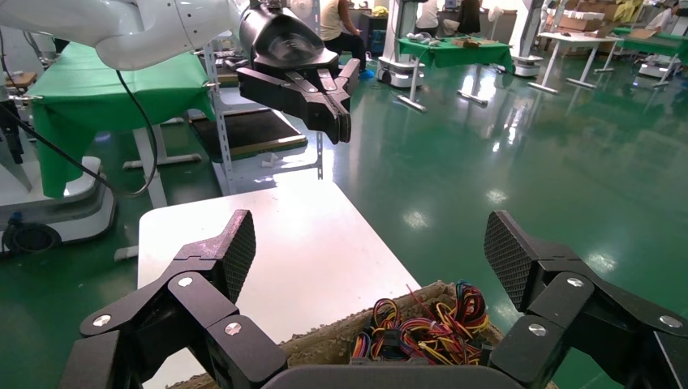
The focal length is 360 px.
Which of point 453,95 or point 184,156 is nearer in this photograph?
point 184,156

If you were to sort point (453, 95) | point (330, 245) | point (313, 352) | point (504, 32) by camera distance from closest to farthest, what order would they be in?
point (313, 352) → point (330, 245) → point (453, 95) → point (504, 32)

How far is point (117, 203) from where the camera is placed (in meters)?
2.18

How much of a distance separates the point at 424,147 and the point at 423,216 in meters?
1.00

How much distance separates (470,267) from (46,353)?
189.8 centimetres

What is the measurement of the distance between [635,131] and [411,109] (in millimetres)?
2251

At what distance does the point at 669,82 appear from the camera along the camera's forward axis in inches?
199.95

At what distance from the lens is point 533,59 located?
500.3 centimetres

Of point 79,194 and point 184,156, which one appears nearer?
point 79,194

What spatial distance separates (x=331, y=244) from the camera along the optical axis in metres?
0.93

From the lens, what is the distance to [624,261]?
1.97m

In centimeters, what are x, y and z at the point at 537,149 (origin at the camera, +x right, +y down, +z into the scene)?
(168.6, -43.2, 311.4)

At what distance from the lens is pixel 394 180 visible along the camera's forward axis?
2591 mm

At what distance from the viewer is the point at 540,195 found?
8.227ft

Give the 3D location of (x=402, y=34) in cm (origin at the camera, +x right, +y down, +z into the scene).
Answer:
(61.8, -183.9, 395.2)

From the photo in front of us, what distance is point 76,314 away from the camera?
151.0cm

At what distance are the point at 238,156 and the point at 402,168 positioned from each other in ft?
4.41

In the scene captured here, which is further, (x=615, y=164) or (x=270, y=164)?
(x=615, y=164)

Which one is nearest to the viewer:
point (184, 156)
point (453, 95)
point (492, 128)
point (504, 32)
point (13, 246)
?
point (13, 246)

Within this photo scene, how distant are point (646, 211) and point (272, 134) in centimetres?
252.8

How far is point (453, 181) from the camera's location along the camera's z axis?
259.8 cm

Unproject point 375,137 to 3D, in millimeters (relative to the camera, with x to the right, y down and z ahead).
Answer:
(256, -551, 3201)

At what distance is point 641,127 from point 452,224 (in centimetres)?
294.4
